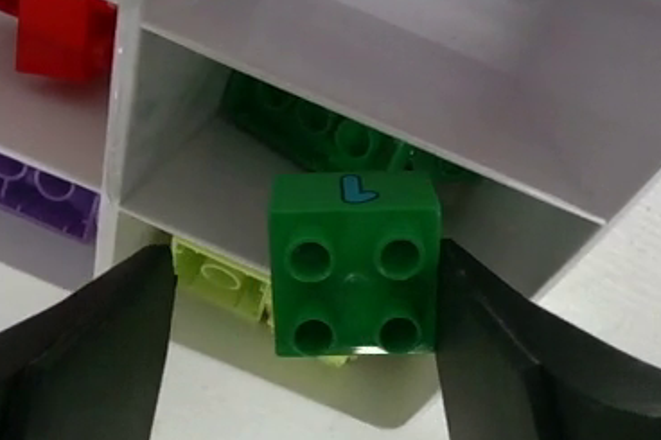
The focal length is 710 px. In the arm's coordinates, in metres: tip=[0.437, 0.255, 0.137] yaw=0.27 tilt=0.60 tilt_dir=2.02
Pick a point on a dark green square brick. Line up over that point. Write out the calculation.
Dark green square brick: pixel (354, 239)
Where the gripper would land: (300, 256)
Gap right in the image ≈ 0.012 m
Gap up in the image ≈ 0.007 m
Image right, in the arm's axes = (cos(yaw), sin(yaw)) = (cos(0.27), sin(0.27)) = (0.964, 0.267)
Image up, in the arm's axes = (-sin(yaw), cos(yaw)) = (-0.267, 0.964)
Move = gap right · image right + gap up · image up = 0.012 · (0.964, 0.267) + 0.007 · (-0.267, 0.964) = (0.010, 0.010) m
Goal = tip + move = (0.437, 0.255) + (0.010, 0.010) = (0.447, 0.265) m
Length of the move = √(0.010² + 0.010²) = 0.014 m
Lined up before moving (within 0.02 m)? 0.014 < 0.02, so yes
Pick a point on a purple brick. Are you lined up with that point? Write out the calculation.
Purple brick: pixel (27, 191)
Where the gripper would land: (300, 256)
Gap right in the image ≈ -0.097 m
Gap up in the image ≈ -0.008 m, after correcting for the viewing angle (in raw pixels, the point is above the landing spot)
Image right, in the arm's axes = (cos(yaw), sin(yaw)) = (cos(0.27), sin(0.27)) = (0.964, 0.267)
Image up, in the arm's axes = (-sin(yaw), cos(yaw)) = (-0.267, 0.964)
Move = gap right · image right + gap up · image up = -0.097 · (0.964, 0.267) + (-0.008) · (-0.267, 0.964) = (-0.091, -0.034) m
Goal = tip + move = (0.437, 0.255) + (-0.091, -0.034) = (0.346, 0.221) m
Length of the move = √((-0.091)² + (-0.034)²) = 0.097 m
Lined up (within 0.02 m)? 0.097 ≥ 0.02, so no
